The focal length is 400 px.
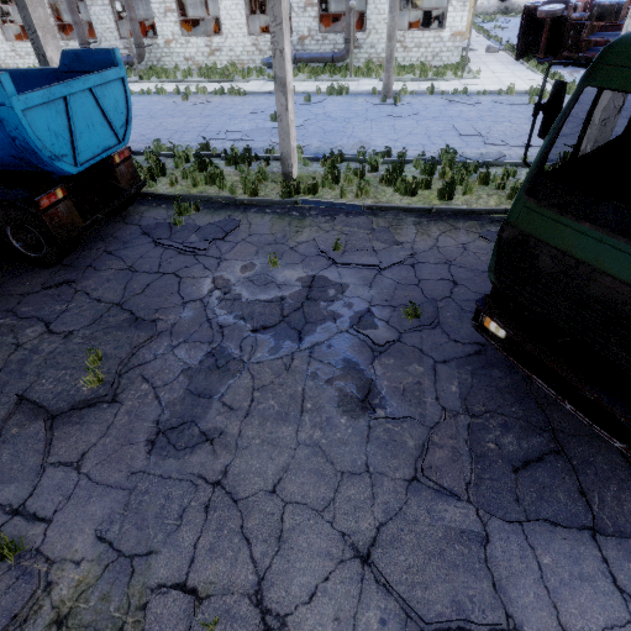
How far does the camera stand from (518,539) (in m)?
3.75

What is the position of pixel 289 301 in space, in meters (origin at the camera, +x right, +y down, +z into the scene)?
(-0.42, -0.24, 6.40)

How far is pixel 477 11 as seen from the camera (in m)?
51.6

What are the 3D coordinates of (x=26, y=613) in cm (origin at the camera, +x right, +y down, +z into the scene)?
(-240, 246, 341)

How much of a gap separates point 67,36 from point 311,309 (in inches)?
1389

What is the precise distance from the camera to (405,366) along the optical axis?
527 centimetres

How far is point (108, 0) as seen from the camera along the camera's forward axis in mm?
23623

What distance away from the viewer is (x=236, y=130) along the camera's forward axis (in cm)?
1365

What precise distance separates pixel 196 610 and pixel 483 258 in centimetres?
652

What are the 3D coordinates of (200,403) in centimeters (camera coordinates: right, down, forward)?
(-143, 107, 495)

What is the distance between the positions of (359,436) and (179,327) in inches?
125

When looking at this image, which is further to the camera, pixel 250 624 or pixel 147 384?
pixel 147 384

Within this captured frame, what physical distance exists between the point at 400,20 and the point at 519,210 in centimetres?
2745

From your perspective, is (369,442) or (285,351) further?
(285,351)

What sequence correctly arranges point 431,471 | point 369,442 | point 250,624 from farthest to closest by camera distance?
point 369,442 → point 431,471 → point 250,624

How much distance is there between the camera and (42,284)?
6.90 m

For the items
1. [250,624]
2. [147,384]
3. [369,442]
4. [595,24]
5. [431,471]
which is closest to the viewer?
[250,624]

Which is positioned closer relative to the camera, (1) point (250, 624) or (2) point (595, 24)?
(1) point (250, 624)

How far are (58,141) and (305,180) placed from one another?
567 cm

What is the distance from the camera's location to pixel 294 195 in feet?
31.1

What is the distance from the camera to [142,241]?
802cm

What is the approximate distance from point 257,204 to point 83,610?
7693mm

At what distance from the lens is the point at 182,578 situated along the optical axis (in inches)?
141
